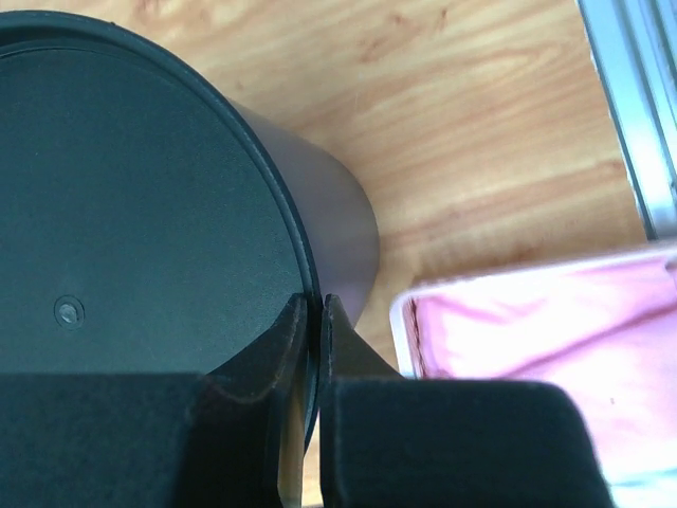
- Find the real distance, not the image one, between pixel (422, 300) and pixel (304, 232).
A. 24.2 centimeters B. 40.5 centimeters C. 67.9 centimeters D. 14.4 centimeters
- A
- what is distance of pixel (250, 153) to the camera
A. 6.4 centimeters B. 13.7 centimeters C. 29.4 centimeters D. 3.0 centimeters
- B
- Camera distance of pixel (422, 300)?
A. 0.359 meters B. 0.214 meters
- A
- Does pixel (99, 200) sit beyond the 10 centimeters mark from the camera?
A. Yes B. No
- A
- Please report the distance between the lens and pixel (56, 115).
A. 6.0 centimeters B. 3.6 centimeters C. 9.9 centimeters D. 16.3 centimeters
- D
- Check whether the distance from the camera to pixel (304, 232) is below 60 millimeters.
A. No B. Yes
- A
